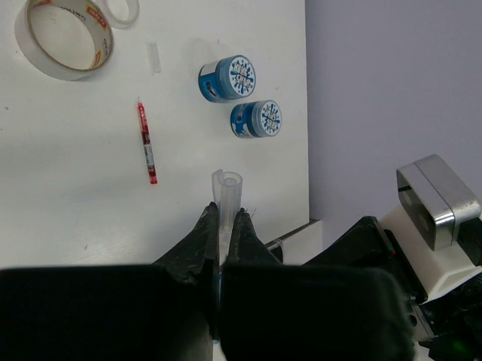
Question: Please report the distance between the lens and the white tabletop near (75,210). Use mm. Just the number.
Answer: 359

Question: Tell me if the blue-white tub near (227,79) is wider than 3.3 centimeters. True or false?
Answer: True.

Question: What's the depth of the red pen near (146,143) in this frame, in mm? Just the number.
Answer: 416

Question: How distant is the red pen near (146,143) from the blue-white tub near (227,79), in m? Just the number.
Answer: 0.15

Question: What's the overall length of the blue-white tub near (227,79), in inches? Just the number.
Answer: 4

